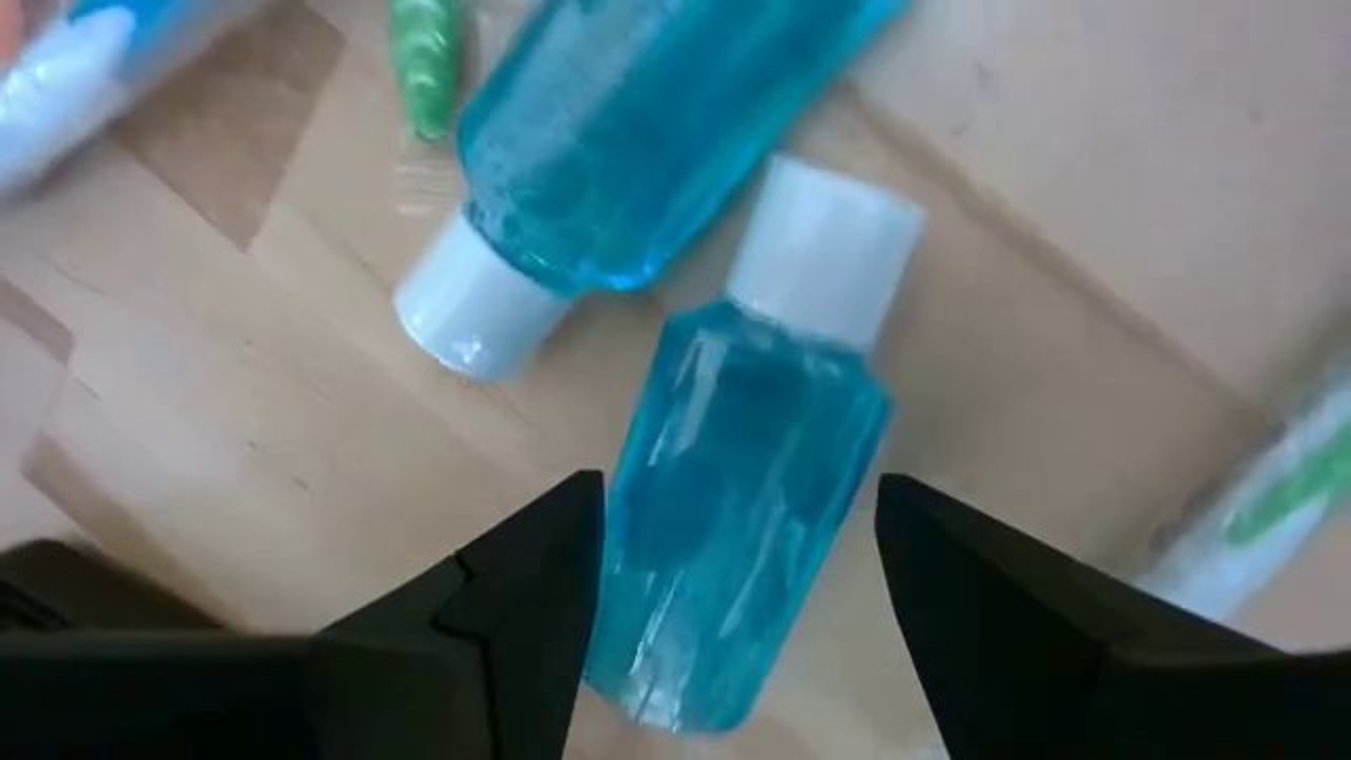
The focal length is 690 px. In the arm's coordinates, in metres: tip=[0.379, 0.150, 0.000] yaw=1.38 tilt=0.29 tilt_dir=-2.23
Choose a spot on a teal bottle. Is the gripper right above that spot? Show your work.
Teal bottle: at (729, 497)
Where the gripper would land: (742, 498)
Gap right in the image: about -0.001 m
Gap up in the image: about 0.003 m
Image right, in the arm's axes = (cos(yaw), sin(yaw)) = (cos(1.38), sin(1.38)) = (0.190, 0.982)
Image up, in the arm's axes = (-sin(yaw), cos(yaw)) = (-0.982, 0.190)
Move = gap right * image right + gap up * image up = -0.001 * (0.190, 0.982) + 0.003 * (-0.982, 0.190) = (-0.003, 0.000) m
Target = tip + move = (0.379, 0.150) + (-0.003, 0.000) = (0.376, 0.150) m
Length of the move = sqrt((-0.003)^2 + 0.000^2) = 0.003 m
Lined up (within 0.02 m)? 0.003 < 0.02, so yes
